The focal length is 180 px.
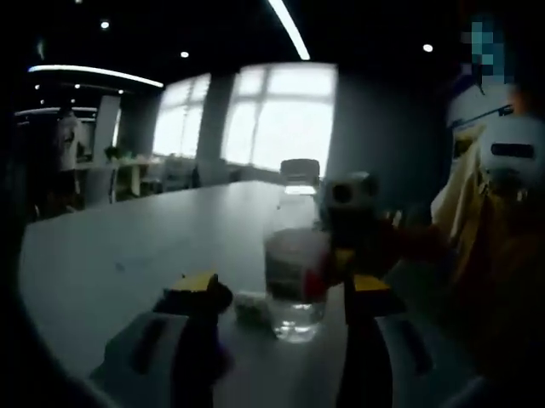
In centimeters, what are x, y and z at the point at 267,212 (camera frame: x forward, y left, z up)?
(105.9, 7.0, -7.4)

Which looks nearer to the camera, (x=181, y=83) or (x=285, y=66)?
(x=285, y=66)

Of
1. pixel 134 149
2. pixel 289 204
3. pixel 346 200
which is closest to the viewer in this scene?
pixel 289 204

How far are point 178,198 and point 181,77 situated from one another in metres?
3.86

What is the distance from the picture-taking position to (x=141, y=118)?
3600 millimetres

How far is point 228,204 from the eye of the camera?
1.09 meters

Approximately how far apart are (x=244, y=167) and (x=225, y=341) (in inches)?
106.12

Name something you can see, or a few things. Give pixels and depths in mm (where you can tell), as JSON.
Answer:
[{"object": "small white scrap", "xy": [249, 308], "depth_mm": 295}, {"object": "pale table", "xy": [128, 255]}]

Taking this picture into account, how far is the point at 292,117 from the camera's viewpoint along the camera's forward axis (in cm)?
242.8

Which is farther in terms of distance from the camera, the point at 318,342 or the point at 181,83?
the point at 181,83

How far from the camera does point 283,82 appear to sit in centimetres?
236.6

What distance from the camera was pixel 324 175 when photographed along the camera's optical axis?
7.657 feet

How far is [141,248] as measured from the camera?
43.6 cm

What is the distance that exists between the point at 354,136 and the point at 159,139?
161.61 inches

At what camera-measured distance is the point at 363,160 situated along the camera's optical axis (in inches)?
82.44

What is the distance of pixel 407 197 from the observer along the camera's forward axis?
1917 mm

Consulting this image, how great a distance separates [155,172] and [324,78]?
3.17 m

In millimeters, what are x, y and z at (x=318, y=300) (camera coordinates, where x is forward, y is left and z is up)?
(126, -31, -80)
